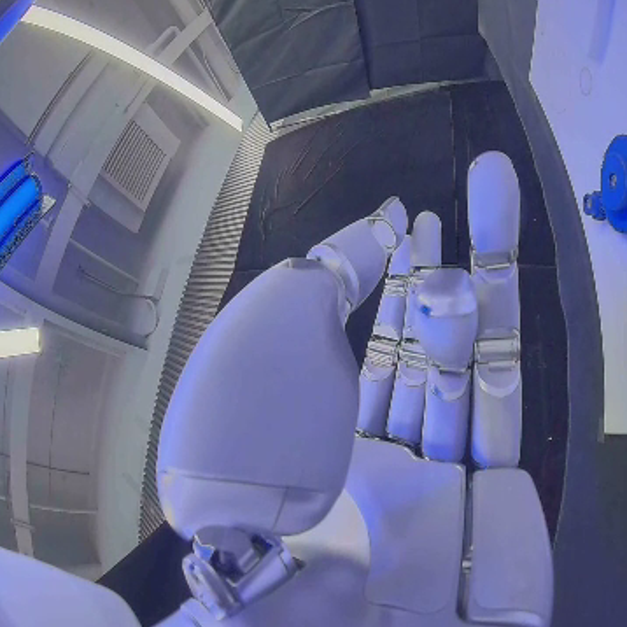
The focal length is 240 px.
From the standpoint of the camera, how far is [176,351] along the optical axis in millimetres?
1340

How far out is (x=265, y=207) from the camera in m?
1.18

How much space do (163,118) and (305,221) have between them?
1.61 metres

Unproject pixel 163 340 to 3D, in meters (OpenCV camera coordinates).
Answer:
(-0.995, 0.150, 1.414)

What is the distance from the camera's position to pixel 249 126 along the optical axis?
5.171 ft

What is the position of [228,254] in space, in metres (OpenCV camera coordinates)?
(-0.471, -0.254, 1.255)

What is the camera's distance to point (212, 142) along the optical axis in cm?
169.0

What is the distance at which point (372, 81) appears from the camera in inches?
34.92

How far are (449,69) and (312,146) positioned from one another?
2.416 feet

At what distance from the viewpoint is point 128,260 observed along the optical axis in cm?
146.2

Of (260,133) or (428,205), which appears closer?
(428,205)

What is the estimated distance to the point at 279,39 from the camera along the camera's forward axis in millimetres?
779

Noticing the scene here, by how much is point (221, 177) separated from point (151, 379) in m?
1.22

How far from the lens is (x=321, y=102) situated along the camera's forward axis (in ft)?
3.39

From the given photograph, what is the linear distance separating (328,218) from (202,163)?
1.35m

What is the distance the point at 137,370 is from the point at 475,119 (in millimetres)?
2261

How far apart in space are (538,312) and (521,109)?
0.53 m

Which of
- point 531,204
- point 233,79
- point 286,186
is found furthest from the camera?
point 233,79

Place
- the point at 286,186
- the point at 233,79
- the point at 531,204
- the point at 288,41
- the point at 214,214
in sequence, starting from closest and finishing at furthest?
1. the point at 531,204
2. the point at 288,41
3. the point at 286,186
4. the point at 214,214
5. the point at 233,79

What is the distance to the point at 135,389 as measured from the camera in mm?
1426

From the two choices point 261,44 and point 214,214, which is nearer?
point 261,44

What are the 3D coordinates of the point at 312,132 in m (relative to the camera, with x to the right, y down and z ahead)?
(-0.020, -0.789, 1.148)

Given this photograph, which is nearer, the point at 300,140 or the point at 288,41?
the point at 288,41
